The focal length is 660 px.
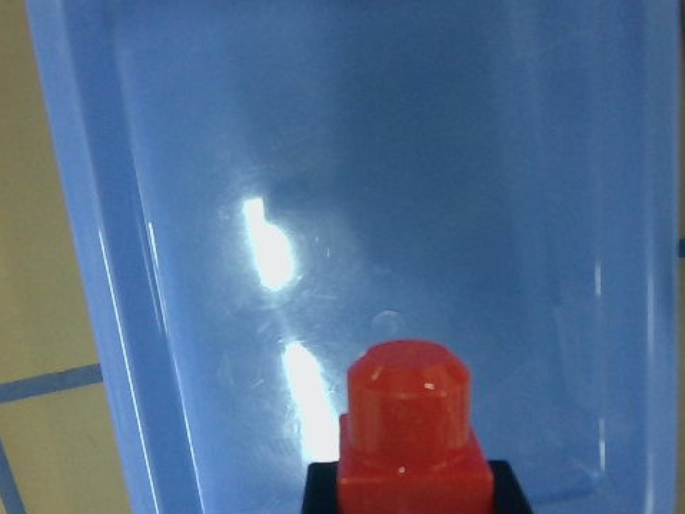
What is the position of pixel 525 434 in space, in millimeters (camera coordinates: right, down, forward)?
(95, 92, 342)

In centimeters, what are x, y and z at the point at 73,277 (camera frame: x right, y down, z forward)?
(-12.7, 1.0, 31.7)

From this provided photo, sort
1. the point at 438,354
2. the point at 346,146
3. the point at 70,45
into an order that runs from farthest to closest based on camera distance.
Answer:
the point at 346,146 → the point at 70,45 → the point at 438,354

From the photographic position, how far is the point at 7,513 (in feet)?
1.122

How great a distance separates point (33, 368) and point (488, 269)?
0.227 metres

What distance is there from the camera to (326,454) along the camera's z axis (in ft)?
1.118

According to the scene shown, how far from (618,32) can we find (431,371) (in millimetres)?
223

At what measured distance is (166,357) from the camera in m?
0.325

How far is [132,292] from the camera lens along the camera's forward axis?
302 mm

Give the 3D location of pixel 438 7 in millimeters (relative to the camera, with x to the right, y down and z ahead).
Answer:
(43, -111, 296)

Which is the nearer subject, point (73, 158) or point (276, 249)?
point (73, 158)

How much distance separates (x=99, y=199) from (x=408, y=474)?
20.5cm

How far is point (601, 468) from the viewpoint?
345 mm

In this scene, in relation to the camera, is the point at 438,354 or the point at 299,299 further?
the point at 299,299

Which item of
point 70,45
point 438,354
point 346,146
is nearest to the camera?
point 438,354

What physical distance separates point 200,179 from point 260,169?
0.093 ft

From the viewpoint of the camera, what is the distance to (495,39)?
0.300m

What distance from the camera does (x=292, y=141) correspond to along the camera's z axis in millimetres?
308

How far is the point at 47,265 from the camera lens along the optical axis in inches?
12.42

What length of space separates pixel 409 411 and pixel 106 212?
0.201 m

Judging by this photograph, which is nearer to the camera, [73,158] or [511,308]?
[73,158]

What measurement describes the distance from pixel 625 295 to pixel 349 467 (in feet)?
0.740

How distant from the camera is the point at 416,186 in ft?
1.029
